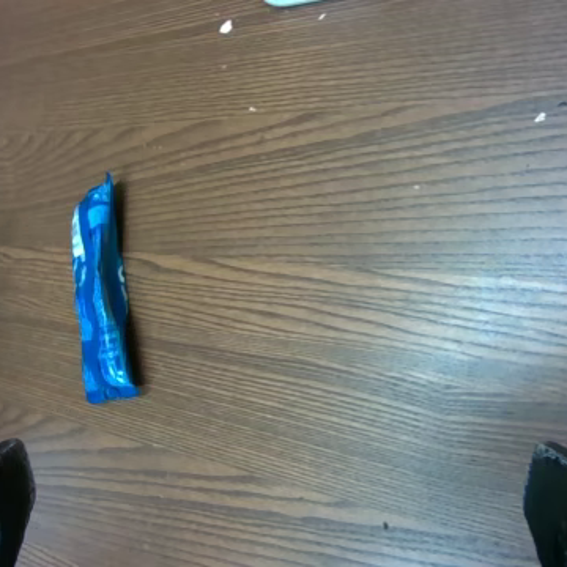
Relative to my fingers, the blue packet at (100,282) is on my left.
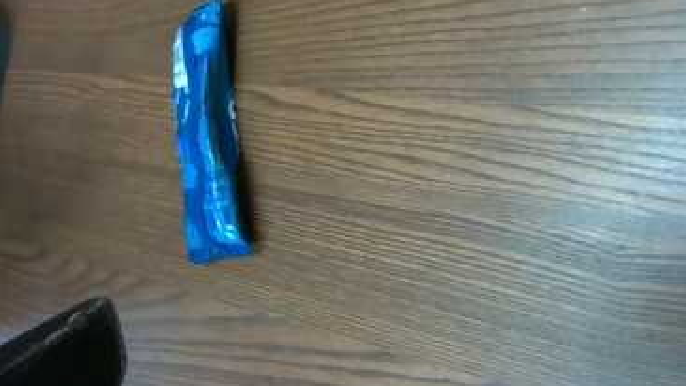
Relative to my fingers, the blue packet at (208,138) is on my left.
